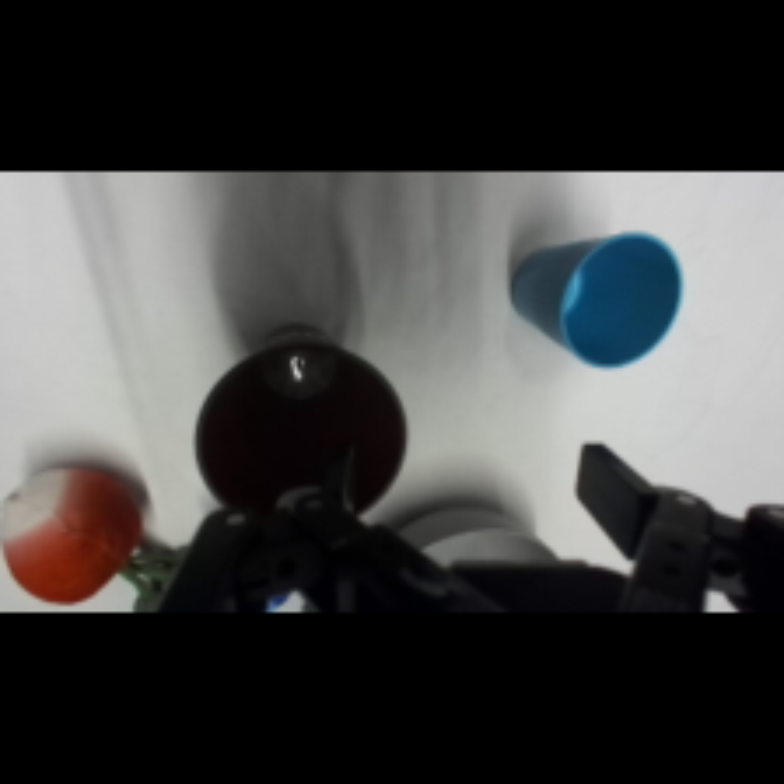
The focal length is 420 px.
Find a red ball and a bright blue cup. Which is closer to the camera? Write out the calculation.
Red ball: at (68, 530), depth: about 24.9 cm
Bright blue cup: at (603, 299), depth: about 30.5 cm
Comparison: 24.9 < 30.5
Answer: red ball
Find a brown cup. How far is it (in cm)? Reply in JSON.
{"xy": [299, 428], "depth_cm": 28.6}
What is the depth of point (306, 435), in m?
0.280
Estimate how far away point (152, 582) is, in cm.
31.9
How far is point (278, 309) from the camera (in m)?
0.294
